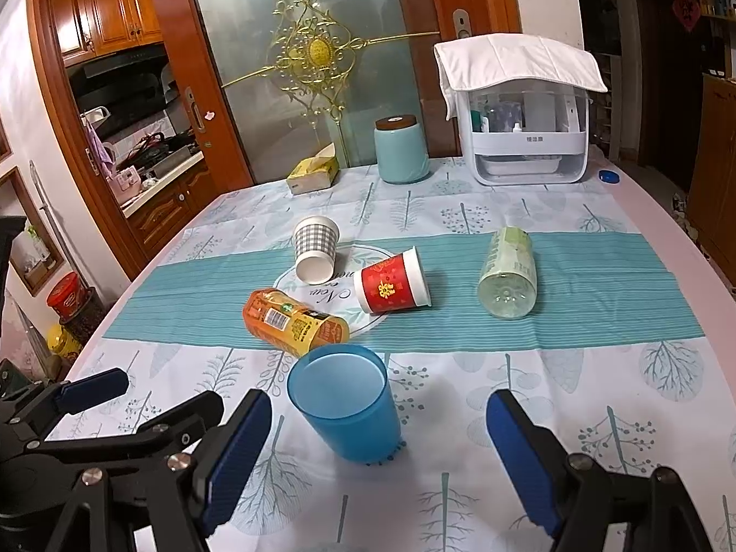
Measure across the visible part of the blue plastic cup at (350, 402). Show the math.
Actual span ≈ 6.0 cm
Edges: (304, 415), (391, 392)
Apparent span = √((391 - 304)² + (415 - 392)²) = 90 px
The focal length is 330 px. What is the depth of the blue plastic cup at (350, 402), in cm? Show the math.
Depth = focal length · actual span / apparent span = 330 · 6.0 / 90 = 22.0 cm
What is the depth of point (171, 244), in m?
0.732
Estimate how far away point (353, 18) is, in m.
0.584
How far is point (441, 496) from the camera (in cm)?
23.4
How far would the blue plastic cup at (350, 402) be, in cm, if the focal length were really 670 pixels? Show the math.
Depth = focal length · actual span / apparent span = 670 · 6.0 / 90 = 44.7 cm
